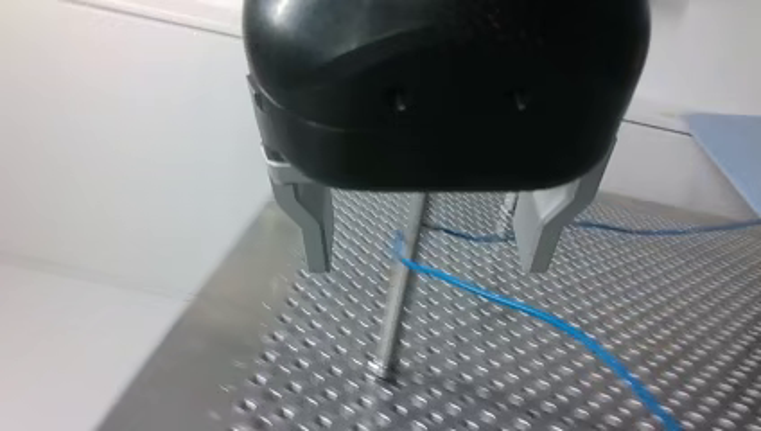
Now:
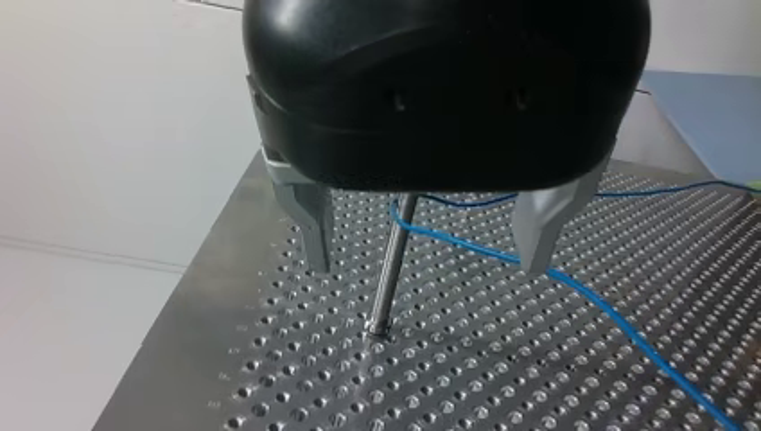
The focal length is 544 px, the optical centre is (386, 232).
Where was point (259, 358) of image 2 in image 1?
[254, 397]
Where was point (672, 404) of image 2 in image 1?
out of view
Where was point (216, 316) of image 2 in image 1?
[214, 351]
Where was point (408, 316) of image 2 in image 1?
[421, 361]
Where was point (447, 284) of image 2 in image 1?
[466, 328]
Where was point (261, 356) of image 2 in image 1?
[256, 395]
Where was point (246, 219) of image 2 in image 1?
[260, 250]
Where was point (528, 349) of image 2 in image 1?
[551, 404]
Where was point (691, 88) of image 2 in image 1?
[738, 133]
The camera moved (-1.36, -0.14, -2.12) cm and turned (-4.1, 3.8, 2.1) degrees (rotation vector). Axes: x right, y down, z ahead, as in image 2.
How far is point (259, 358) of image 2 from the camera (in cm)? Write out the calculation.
Same point in image 1: (254, 397)
Lens distortion: small
Corrected for the turn = (254, 397) rotated by (4.1, -3.8, -2.1) degrees = (224, 363)
Shift in x = 224 - 259 = -35 px
Pixels from centre = 224 - 386 = -162 px
Depth = (focal length · move right - pixels from centre · move ahead) / shift = (544 · (-1.36) - (-162) · (-2.12)) / (-35) = (-739.84 - 343.44) / (-35) = -1083.28 / (-35) = 31.0 cm
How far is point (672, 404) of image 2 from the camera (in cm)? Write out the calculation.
Same point in image 1: out of view, so can't triangulate
Depth by eye ≈ 35.0 cm
